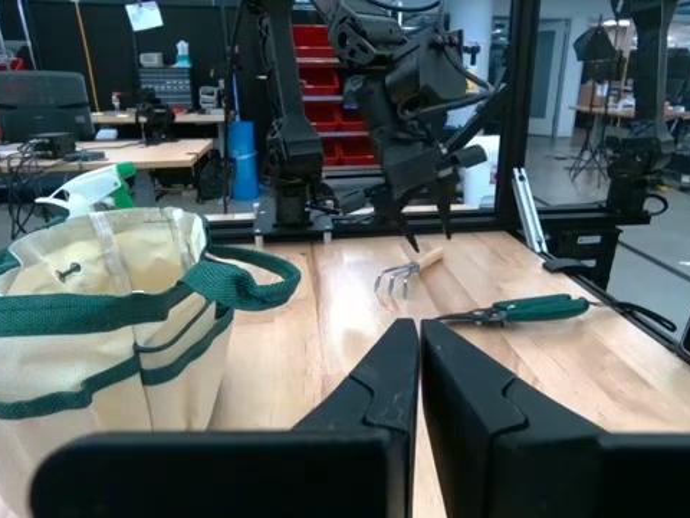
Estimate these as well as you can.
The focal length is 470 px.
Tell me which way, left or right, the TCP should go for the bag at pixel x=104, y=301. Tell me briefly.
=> The bag lies to the gripper's left.
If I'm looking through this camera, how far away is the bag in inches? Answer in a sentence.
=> The z-distance from the camera to the bag is 8.6 inches.
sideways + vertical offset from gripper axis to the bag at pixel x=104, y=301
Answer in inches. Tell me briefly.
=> Move the gripper 5.5 inches left and 1.4 inches down.
